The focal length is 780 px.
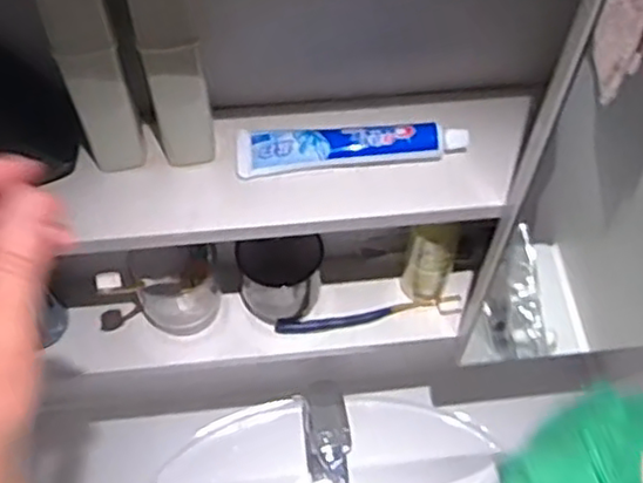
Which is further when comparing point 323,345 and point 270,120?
point 323,345

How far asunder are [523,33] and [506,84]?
1.67 inches

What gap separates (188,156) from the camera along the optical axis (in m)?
0.600

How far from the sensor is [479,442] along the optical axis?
111.5cm

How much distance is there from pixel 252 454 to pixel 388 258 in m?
0.459

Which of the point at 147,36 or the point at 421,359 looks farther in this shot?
the point at 421,359

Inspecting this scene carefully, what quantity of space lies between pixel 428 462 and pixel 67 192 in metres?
0.750

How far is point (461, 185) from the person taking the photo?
1.977 ft

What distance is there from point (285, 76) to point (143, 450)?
0.644 meters

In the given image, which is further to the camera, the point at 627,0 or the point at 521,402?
the point at 521,402

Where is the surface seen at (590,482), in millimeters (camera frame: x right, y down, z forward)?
(142, 127, 403)

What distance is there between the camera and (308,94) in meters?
0.636

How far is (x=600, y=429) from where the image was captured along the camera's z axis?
411mm

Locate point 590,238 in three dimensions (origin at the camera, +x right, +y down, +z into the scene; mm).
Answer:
(395, -4, 1142)

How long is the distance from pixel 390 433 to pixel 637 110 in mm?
557

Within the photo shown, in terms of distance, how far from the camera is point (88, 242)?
1.880 ft

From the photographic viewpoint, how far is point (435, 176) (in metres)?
0.606

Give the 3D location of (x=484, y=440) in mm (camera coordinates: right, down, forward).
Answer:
(235, 287, 1111)

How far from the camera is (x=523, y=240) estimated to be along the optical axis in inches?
45.93

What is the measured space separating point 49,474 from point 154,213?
0.555m

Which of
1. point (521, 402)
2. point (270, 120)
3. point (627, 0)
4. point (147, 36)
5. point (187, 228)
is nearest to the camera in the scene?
point (147, 36)

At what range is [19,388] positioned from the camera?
0.966ft

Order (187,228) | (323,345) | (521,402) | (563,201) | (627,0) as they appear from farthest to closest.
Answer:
(563,201), (521,402), (627,0), (323,345), (187,228)
